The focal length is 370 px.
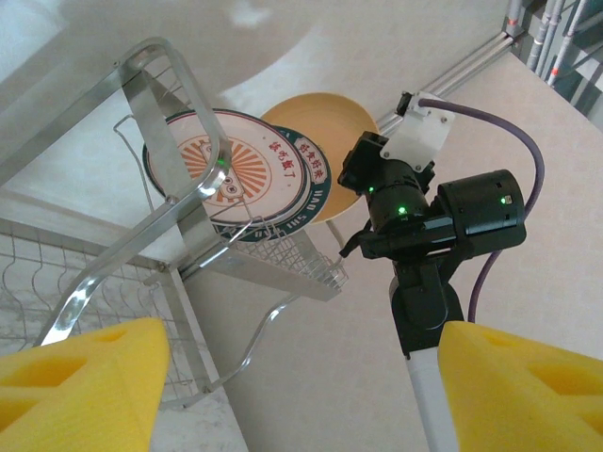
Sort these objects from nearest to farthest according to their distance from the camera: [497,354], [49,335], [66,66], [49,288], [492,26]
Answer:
[497,354] → [49,335] → [66,66] → [49,288] → [492,26]

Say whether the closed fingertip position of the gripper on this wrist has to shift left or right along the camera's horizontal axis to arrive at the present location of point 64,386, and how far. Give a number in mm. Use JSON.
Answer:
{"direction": "left", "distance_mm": 41}

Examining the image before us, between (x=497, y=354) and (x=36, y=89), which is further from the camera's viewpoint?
(x=36, y=89)

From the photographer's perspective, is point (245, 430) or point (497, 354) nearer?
point (497, 354)

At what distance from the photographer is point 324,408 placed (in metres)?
0.770

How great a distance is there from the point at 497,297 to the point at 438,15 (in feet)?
1.737

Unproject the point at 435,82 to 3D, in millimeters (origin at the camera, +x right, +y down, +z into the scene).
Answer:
(304, -318, 821)

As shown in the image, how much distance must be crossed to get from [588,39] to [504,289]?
116.25 inches

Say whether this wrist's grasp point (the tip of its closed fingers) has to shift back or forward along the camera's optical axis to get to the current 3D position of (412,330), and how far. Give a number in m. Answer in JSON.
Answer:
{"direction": "forward", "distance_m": 0.221}

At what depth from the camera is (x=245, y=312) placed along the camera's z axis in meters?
0.897

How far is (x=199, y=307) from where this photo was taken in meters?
0.933

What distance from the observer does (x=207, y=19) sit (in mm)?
459

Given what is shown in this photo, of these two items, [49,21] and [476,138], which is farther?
[476,138]

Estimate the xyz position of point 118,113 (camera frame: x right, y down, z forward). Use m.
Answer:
(-0.257, -0.157, 0.517)

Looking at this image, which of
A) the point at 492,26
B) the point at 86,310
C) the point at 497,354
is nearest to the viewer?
the point at 497,354

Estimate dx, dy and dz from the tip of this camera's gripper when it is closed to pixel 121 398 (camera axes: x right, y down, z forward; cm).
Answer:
(-3.7, 0.5, -2.2)

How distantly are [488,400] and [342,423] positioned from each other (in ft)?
2.545

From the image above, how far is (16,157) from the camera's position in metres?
0.414

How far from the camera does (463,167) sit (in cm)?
78.7

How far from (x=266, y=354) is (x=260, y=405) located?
110 mm

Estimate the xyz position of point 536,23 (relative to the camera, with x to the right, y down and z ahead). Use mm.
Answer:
(1779, -1516, 2748)

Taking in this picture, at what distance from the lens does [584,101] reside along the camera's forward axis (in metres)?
3.237

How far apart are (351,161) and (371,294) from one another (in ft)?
1.499

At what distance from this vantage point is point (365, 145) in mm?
393

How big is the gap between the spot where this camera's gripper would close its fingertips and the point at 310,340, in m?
0.759

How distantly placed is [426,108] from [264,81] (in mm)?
310

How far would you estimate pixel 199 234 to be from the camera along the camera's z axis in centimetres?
31.1
